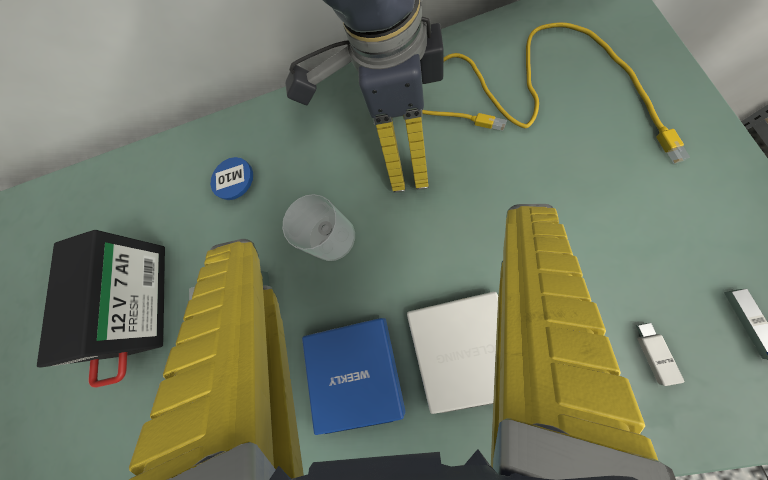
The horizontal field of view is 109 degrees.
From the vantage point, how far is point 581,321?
0.070m

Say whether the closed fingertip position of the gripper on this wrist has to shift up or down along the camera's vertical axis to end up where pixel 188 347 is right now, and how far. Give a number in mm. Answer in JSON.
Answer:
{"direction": "down", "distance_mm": 22}

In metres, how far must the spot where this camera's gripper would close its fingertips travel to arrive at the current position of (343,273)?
0.226

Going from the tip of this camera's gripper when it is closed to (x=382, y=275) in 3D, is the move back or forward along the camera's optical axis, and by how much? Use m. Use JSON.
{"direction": "forward", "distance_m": 0.206}

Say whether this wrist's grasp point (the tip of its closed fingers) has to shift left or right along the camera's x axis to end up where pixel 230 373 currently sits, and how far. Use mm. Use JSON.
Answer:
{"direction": "left", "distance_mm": 38}

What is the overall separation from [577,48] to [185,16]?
531 millimetres

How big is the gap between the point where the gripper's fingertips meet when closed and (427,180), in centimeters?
21.9

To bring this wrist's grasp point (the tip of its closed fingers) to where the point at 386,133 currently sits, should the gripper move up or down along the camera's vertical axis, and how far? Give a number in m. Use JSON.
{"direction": "up", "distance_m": 0.120}

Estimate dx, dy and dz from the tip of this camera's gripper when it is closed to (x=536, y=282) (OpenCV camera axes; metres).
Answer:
(0.047, 0.004, -0.062)

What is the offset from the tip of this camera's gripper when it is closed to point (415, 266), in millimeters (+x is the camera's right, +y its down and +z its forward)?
(40, 24, 200)

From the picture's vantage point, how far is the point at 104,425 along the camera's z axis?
377 millimetres

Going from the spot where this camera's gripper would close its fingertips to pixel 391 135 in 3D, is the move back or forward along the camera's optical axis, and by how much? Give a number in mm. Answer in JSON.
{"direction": "forward", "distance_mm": 143}

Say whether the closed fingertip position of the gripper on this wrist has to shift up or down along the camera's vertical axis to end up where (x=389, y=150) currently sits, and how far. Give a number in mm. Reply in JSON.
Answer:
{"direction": "up", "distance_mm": 108}

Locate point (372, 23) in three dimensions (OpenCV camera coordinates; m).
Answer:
(-0.008, -0.154, 0.197)

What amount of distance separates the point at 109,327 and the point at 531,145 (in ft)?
1.855

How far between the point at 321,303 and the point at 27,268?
0.553 metres

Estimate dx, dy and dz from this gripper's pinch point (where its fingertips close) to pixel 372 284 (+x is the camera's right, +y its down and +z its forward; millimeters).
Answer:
(-14, 47, 205)

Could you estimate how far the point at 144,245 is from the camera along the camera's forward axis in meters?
0.400

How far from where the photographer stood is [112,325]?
33.5cm

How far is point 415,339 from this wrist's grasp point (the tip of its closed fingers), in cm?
19.1
